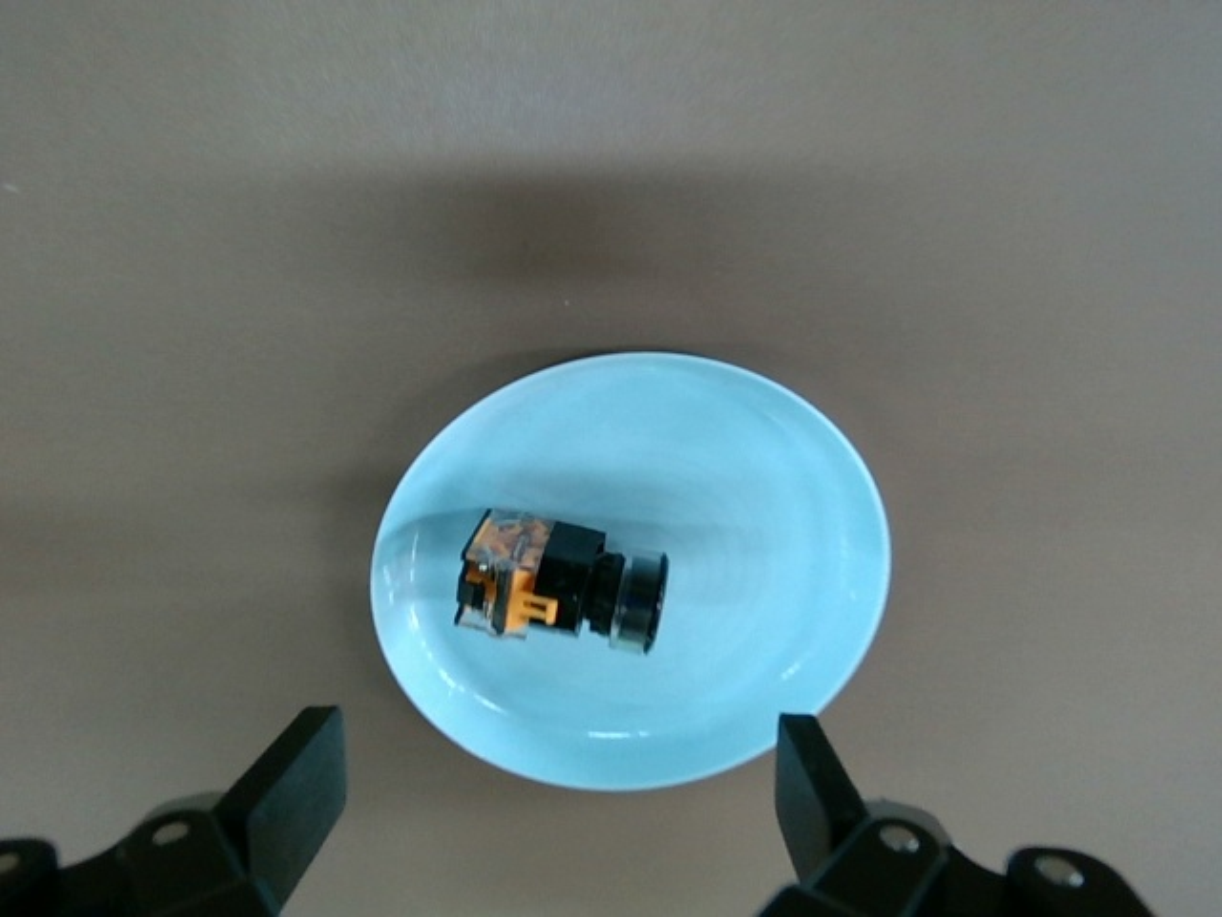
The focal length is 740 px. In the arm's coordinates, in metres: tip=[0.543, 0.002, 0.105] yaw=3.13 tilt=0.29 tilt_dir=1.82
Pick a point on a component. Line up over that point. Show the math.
Component: pixel (537, 572)
Where the gripper would land: (559, 540)
Gap right in the image ≈ -0.007 m
Gap up in the image ≈ -0.005 m
Image right, in the arm's axes = (cos(yaw), sin(yaw)) = (cos(3.13), sin(3.13)) = (-1.000, 0.012)
Image up, in the arm's axes = (-sin(yaw), cos(yaw)) = (-0.012, -1.000)
Move = gap right · image right + gap up · image up = -0.007 · (-1.000, 0.012) + (-0.005) · (-0.012, -1.000) = (0.007, 0.005) m
Goal = tip + move = (0.543, 0.002) + (0.007, 0.005) = (0.550, 0.007) m
Length of the move = √(0.007² + 0.005²) = 0.009 m
Already lined up (within 0.02 m)? 0.009 < 0.02, so yes
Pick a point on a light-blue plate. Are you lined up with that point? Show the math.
Light-blue plate: pixel (684, 457)
Where the gripper would land: (559, 540)
Gap right in the image ≈ 0.045 m
Gap up in the image ≈ 0.019 m
Image right, in the arm's axes = (cos(yaw), sin(yaw)) = (cos(3.13), sin(3.13)) = (-1.000, 0.012)
Image up, in the arm's axes = (-sin(yaw), cos(yaw)) = (-0.012, -1.000)
Move = gap right · image right + gap up · image up = 0.045 · (-1.000, 0.012) + 0.019 · (-0.012, -1.000) = (-0.045, -0.018) m
Goal = tip + move = (0.543, 0.002) + (-0.045, -0.018) = (0.498, -0.016) m
Length of the move = √((-0.045)² + (-0.018)²) = 0.048 m
Lined up (within 0.02 m)? 0.048 ≥ 0.02, so no
